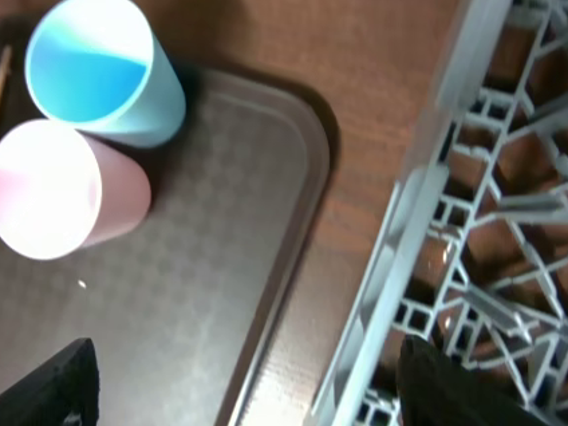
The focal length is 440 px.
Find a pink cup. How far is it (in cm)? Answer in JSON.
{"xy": [39, 192], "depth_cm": 25.4}
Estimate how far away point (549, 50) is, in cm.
25.6
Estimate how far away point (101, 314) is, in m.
0.327
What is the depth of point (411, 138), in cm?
27.8
